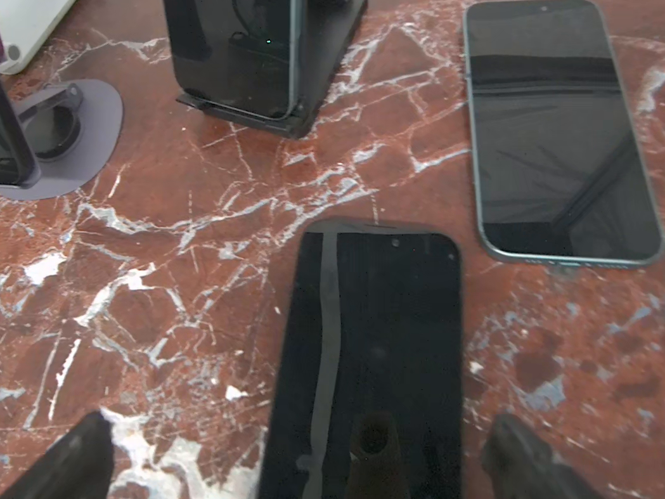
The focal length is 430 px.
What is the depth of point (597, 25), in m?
0.230
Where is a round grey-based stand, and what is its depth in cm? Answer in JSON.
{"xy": [70, 171], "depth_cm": 24.7}
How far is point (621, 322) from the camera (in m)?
0.170
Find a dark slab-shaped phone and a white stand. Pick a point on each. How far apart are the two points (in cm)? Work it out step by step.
Dark slab-shaped phone: pixel (361, 461), depth ≈ 15.5 cm
White stand: pixel (32, 4), depth ≈ 31.9 cm
Gap in the image plane ≈ 31.1 cm
Depth gap = 31.9 - 15.5 = 16.4 cm
Distance = √(gap in the image plane² + depth gap²) = √(31.1² + 16.4²) = 35.2 cm
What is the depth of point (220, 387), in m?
0.181
